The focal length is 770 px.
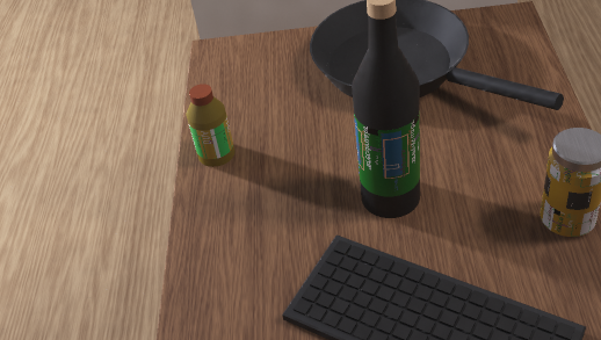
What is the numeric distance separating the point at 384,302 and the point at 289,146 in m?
0.308

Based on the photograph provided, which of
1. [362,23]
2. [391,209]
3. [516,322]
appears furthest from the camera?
[362,23]

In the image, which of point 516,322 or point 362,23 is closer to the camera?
point 516,322

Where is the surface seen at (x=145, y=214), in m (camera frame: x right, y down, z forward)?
(-0.421, 0.120, 2.100)

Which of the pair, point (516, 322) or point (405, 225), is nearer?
point (516, 322)

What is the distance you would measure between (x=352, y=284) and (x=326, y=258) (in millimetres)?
52

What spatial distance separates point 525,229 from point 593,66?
1.555 m

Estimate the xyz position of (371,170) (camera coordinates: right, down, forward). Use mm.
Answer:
(86, 0, 929)

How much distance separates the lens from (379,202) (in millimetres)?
963

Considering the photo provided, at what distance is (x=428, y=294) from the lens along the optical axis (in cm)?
87.2

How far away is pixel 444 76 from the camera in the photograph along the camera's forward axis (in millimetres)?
1109

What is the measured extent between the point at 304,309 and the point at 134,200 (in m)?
1.352

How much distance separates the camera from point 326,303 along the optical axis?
34.58 inches

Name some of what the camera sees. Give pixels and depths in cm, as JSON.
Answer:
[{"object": "bottle", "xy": [386, 116], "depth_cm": 86.0}, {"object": "jar", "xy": [574, 181], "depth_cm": 85.6}, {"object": "pan", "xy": [420, 43], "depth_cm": 122.4}]

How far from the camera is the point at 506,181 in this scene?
39.42 inches

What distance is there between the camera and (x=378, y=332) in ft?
2.769

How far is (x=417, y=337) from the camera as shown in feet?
2.738

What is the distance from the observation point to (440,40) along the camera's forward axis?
1.222 metres
